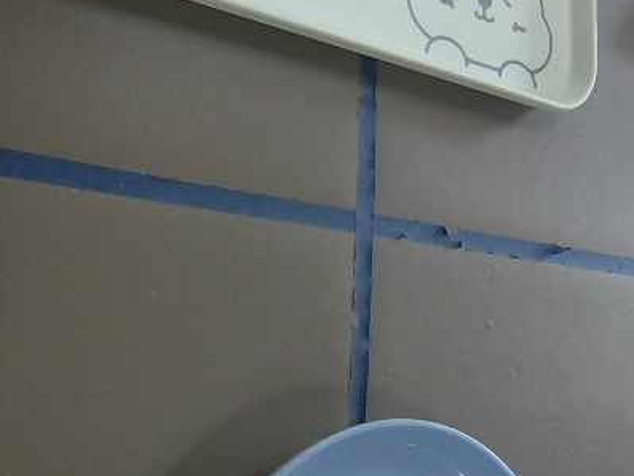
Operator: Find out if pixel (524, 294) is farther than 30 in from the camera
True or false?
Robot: False
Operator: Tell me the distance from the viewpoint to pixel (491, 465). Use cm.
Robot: Roughly 33.2 cm
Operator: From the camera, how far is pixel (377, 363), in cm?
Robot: Roughly 33.3 cm
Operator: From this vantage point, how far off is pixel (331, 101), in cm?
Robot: Roughly 33.4 cm
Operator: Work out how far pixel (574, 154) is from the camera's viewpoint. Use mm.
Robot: Roughly 427 mm
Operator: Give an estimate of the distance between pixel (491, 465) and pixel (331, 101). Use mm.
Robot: Roughly 177 mm
